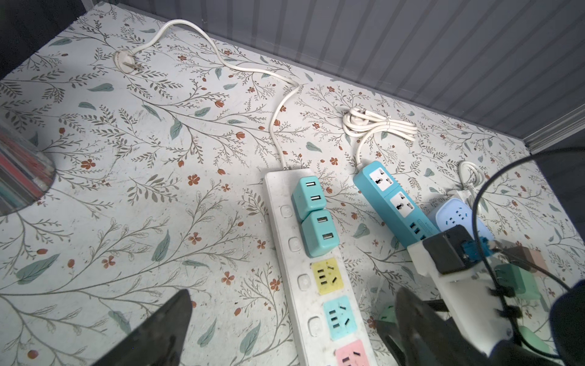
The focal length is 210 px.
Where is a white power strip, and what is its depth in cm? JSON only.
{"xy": [321, 351], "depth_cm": 21.3}
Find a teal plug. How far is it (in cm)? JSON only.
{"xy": [320, 233], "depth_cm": 22.4}
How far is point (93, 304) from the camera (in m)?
0.207
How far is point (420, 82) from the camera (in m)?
0.540
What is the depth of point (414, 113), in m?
0.525
